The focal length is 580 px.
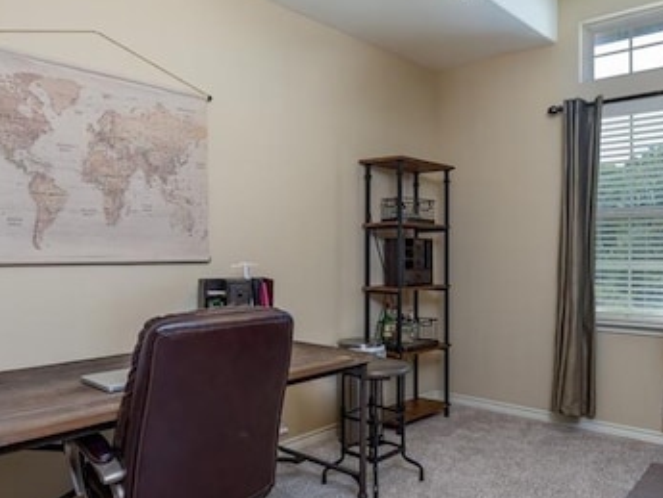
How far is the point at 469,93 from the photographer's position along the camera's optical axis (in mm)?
4481

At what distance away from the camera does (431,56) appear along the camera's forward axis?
437 centimetres

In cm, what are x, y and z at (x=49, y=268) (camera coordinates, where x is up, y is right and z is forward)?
(-8, -121, 266)

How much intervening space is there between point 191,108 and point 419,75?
215 cm

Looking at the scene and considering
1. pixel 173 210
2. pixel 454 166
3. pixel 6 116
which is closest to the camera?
pixel 6 116

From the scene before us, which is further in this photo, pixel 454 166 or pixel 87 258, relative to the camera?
pixel 454 166

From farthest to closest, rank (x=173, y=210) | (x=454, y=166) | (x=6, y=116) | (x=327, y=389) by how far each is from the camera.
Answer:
(x=454, y=166) → (x=327, y=389) → (x=173, y=210) → (x=6, y=116)

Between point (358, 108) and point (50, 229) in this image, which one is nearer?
point (50, 229)

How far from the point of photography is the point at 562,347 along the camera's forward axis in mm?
3805

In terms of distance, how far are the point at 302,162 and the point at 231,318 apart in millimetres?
2080

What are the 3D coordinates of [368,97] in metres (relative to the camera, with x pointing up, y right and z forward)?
(1.10, 0.28, 4.15)

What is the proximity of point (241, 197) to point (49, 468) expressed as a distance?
5.26 feet

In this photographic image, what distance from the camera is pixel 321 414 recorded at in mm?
3770

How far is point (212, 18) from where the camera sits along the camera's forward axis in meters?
3.26

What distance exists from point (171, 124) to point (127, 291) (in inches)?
34.3

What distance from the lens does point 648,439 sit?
3.47 meters

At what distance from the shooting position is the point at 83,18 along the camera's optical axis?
9.11 feet

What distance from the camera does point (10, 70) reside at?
255 cm

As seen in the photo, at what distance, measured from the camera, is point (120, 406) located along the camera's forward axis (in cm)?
184

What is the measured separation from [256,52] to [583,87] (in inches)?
86.6

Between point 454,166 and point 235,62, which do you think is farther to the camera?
point 454,166

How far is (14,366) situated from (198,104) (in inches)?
59.7

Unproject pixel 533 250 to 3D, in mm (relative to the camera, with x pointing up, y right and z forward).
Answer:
(-13, 1485, 4063)
